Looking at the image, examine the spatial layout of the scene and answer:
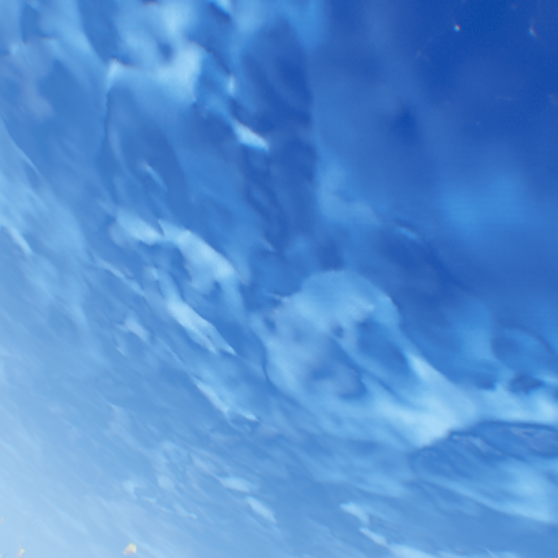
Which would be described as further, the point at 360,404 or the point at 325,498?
the point at 325,498

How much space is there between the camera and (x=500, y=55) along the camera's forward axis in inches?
302

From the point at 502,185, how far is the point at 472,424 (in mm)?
5727

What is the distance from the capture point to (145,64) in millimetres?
10018

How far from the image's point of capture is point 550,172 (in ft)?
27.1

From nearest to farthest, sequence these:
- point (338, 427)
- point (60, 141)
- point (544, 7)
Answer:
point (544, 7) → point (60, 141) → point (338, 427)

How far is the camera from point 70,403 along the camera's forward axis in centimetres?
2250

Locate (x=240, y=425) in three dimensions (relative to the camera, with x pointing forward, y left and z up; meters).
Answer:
(16.58, 1.31, -4.84)

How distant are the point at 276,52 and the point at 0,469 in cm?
4272

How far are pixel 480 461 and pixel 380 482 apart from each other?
132 inches

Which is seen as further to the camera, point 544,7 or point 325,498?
point 325,498

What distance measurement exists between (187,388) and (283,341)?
5205 mm

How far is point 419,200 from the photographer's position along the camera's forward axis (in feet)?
30.7

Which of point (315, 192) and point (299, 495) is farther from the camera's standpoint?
point (299, 495)

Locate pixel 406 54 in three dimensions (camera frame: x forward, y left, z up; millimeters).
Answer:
(8103, -1737, 3170)

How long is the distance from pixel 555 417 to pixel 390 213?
5273 mm

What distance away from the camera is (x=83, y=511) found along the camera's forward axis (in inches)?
1340

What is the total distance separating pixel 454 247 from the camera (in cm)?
958

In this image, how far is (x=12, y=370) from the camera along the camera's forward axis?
2356 centimetres

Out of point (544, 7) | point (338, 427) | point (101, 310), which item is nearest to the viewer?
point (544, 7)

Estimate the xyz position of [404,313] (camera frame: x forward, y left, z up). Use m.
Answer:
(10.93, -2.44, -0.76)

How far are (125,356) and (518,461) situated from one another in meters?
11.9

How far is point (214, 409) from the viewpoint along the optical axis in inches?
658
